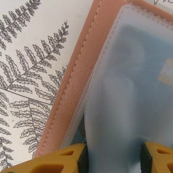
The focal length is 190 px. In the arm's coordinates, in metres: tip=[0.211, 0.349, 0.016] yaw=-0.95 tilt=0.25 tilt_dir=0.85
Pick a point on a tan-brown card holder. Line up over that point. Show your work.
Tan-brown card holder: pixel (81, 66)
Going straight down, the gripper lands at: (115, 152)
Offset right in the image ~ -0.016 m
Offset up in the image ~ 0.043 m
Image right, in the arm's axes = (cos(yaw), sin(yaw)) = (cos(-0.95), sin(-0.95)) = (0.582, -0.813)
Image up, in the arm's axes = (-sin(yaw), cos(yaw)) = (0.813, 0.582)
Move = offset right * image right + offset up * image up = -0.016 * (0.582, -0.813) + 0.043 * (0.813, 0.582) = (0.026, 0.038) m
Target = tip + move = (0.211, 0.349) + (0.026, 0.038) = (0.237, 0.387) m
Distance to move = sqrt(0.026**2 + 0.038**2) = 0.046 m
Lined up to begin with (within 0.02 m)? 0.046 >= 0.02, so no
